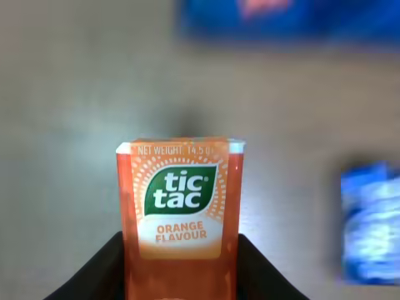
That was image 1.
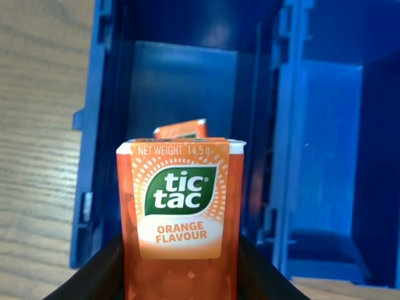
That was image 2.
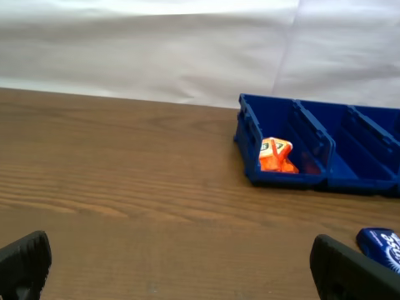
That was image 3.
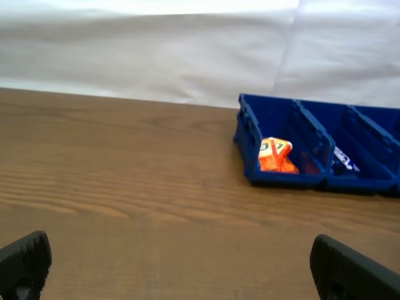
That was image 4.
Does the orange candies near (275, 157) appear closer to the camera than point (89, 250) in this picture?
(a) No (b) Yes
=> a
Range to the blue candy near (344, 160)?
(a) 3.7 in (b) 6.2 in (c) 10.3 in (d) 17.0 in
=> d
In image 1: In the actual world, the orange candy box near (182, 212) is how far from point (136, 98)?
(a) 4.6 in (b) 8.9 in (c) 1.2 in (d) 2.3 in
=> a
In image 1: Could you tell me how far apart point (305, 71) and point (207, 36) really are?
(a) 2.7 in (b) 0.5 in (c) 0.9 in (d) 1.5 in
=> a
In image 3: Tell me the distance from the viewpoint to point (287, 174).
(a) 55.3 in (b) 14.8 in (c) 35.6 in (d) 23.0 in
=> b
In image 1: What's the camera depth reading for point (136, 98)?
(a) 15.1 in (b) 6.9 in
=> b
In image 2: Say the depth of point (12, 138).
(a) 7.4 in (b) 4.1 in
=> a
